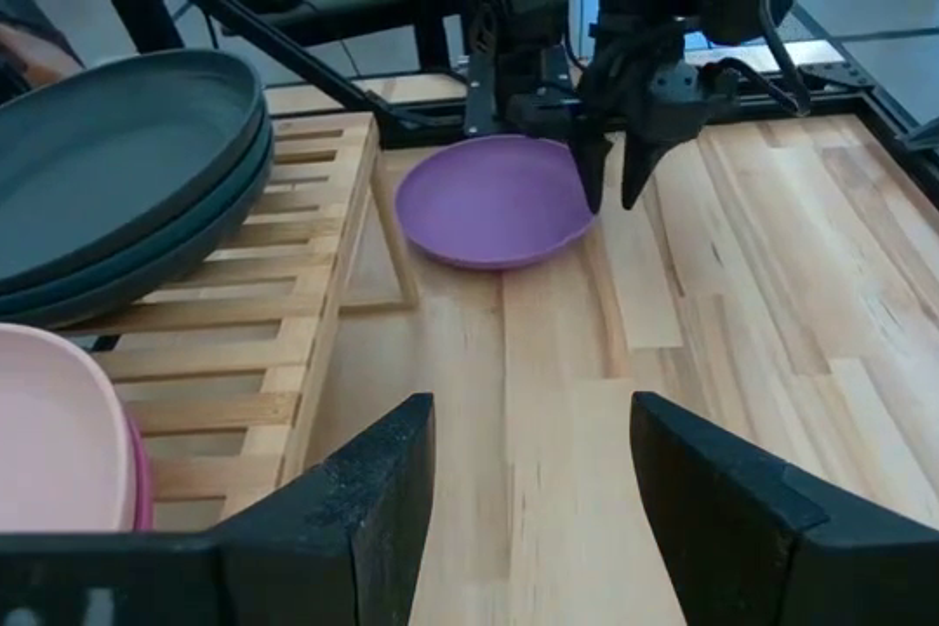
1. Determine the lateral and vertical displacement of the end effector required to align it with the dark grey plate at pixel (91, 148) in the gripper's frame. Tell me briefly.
Go 22.5 cm left and 3.4 cm up.
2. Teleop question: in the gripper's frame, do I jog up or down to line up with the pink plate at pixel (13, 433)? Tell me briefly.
Move the gripper down.
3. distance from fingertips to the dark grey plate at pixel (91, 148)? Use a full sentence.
The distance separating the dark grey plate at pixel (91, 148) from the fingertips is 31.5 cm.
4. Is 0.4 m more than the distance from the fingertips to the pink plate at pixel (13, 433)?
yes
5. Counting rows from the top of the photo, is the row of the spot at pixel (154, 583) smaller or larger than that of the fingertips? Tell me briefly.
The row number is larger for the spot at pixel (154, 583).
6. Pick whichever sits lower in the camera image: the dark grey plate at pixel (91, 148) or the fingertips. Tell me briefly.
The fingertips are lower in the camera image.
